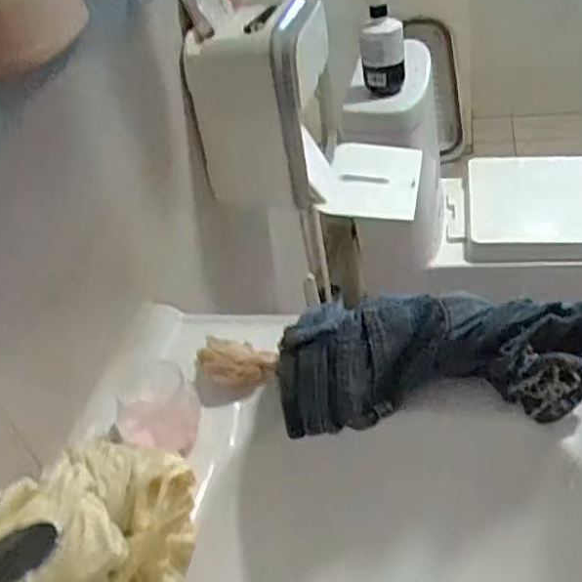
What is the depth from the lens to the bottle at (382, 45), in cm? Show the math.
Edges: (380, 4), (383, 97)
True size across the view ≈ 16.4 cm
Apparent size = √((383 − 380)² + (97 − 4)²) = 93 px
Focal length ≈ 670 px
Distance from the camera = focal length × true size ÷ apparent size = 670 × 16.4 ÷ 93 = 118.2 cm
